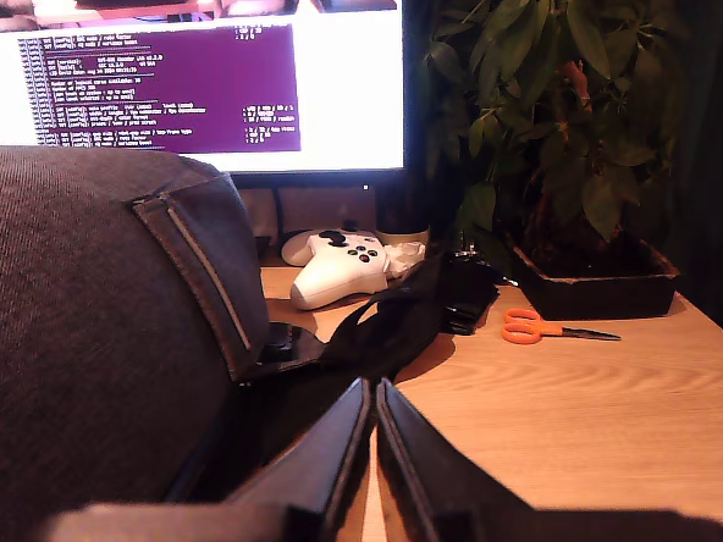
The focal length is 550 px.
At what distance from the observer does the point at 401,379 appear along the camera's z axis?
43.9cm

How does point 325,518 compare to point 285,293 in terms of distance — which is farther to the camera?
point 285,293

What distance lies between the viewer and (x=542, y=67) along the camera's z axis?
1.608ft

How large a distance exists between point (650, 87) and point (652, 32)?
0.045 meters

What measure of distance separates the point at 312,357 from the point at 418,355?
85mm

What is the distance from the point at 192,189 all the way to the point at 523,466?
0.269 meters

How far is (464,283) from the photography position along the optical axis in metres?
0.542

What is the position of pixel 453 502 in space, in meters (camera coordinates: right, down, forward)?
(0.013, 0.032, 0.077)

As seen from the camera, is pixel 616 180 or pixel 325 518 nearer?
pixel 325 518

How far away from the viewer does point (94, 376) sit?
0.227m

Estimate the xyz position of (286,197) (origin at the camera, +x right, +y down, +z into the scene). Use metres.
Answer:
(-0.089, -0.088, 0.659)

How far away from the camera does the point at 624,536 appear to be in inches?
2.08

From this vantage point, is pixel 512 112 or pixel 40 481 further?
pixel 512 112

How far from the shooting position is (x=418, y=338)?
0.446m

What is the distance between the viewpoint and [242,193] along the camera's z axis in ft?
2.127

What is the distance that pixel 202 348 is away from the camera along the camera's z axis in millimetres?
302

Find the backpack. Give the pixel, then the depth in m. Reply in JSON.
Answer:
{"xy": [75, 350], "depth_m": 0.223}

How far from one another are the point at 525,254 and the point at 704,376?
0.662 ft
